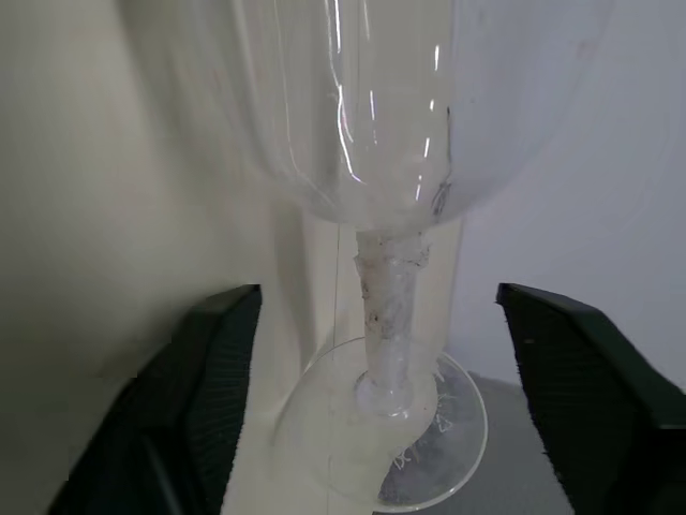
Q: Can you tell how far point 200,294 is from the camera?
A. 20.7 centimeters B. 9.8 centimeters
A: B
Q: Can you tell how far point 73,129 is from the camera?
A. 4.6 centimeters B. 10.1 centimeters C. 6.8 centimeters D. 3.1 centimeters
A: C
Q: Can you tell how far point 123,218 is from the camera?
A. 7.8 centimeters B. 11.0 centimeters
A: A
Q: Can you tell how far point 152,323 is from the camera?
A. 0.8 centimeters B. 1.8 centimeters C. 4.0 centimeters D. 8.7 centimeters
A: D
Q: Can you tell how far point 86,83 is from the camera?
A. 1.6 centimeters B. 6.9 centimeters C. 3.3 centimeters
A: B
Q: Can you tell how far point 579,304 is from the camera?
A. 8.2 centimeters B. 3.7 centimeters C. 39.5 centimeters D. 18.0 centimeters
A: A
